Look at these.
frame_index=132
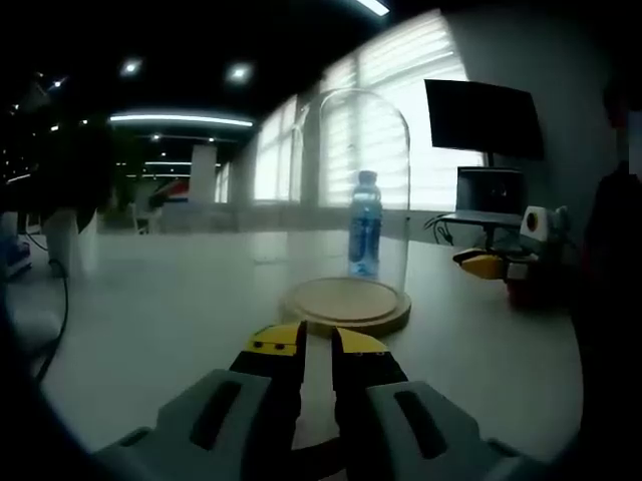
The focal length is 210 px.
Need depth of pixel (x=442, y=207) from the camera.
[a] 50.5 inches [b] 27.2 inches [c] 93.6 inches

a

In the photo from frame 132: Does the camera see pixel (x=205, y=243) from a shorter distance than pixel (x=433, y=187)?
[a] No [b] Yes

b

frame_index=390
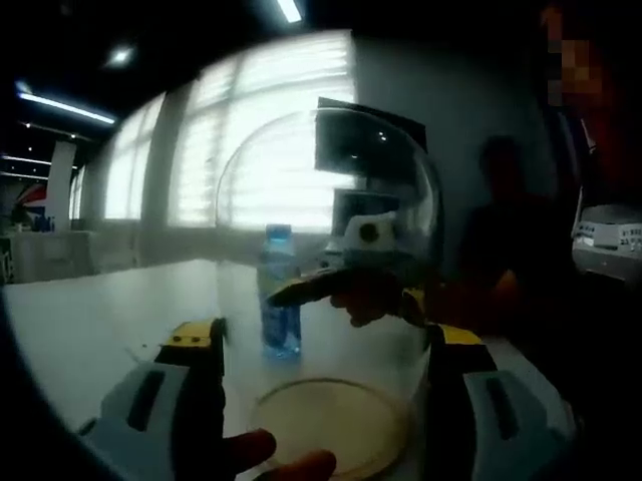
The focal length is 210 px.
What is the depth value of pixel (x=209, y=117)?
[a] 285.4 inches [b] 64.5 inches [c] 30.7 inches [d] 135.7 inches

b

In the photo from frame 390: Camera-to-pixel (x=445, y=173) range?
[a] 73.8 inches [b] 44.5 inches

b

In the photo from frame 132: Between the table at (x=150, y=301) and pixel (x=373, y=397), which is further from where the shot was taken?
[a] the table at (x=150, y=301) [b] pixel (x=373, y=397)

a

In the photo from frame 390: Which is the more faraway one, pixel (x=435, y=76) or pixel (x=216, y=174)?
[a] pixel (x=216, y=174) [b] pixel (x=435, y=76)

a

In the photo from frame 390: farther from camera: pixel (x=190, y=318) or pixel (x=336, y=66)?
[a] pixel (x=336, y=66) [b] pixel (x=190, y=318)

a

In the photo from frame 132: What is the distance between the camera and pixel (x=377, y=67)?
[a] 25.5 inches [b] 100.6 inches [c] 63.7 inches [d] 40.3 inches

c

